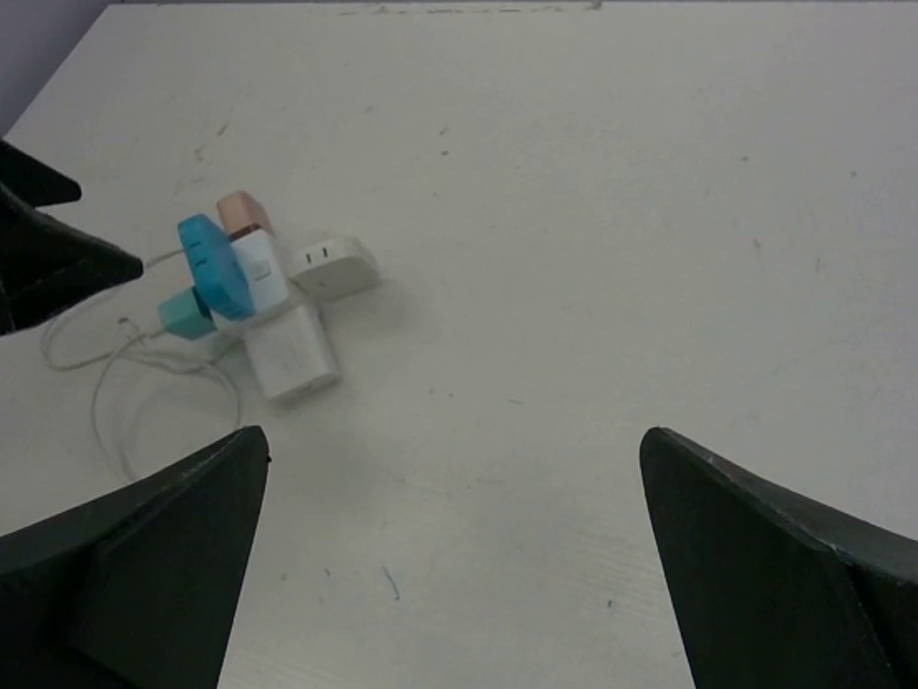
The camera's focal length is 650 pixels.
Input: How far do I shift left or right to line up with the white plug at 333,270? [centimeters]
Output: left 9.0
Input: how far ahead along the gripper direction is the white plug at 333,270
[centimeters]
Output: 27.3
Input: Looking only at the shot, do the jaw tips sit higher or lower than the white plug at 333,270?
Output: lower
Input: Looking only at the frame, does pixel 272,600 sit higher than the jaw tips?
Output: no
